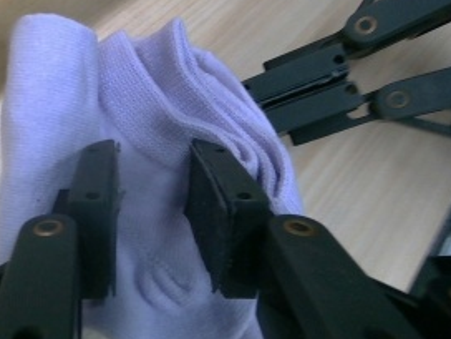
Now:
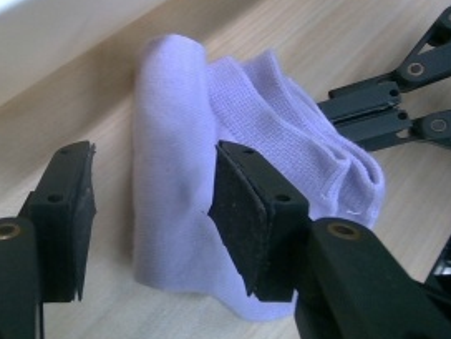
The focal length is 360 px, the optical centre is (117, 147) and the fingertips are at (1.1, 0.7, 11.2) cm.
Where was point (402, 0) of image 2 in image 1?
out of view
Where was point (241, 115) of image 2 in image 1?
[133, 113]
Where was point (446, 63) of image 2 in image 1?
[406, 14]
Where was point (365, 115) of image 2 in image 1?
[305, 91]
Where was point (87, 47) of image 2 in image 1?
out of view
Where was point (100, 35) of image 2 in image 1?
out of view
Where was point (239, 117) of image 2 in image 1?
[131, 115]
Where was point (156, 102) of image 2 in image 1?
[28, 105]
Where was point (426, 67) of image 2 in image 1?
[380, 21]
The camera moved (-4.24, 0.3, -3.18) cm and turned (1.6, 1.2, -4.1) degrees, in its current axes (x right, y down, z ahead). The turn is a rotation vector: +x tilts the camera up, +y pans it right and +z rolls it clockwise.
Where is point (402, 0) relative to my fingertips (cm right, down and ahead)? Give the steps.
Match in image 1: out of view, so can't triangulate
Estimated depth: about 22.4 cm
Right of the camera: about 17.9 cm
Down from the camera: about -9.2 cm
From the fingertips = (right, down, depth) - fingertips = (17.9, -9.2, 22.4) - (1.1, 0.7, 11.2) = (16.8, -9.9, 11.2) cm
If I closed now, would that point be between the fingertips? no
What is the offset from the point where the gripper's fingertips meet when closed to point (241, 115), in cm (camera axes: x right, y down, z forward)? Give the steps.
Match in image 1: (133, 113)
Lens distortion: small
With the camera's turn undone = (133, 113) rotated by (-1.6, -1.2, 4.1) degrees = (127, 124)
Disparity in x = 127 - 241 = -114 px
Pixels from centre = 127 - 117 = 10 px
Depth = (focal length * move right - pixels from centre * move ahead) / disparity = (360 * (-4.24) - 10 * (-3.18)) / (-114) = (-1526.4 - (-31.8)) / (-114) = -1494.6 / (-114) = 13.1 cm
Right of the camera = (x - centre x) * depth / focal length = (241 - 117) * 13.1 / 360 = 4.5 cm
Down from the camera = (y - centre y) * depth / focal length = (115 - 147) * 13.1 / 360 = -1.2 cm
From the fingertips = (right, down, depth) - fingertips = (4.5, -1.2, 13.1) - (1.1, 0.7, 11.2) = (3.4, -1.9, 1.9) cm
If I closed now, would that point be between the fingertips? no
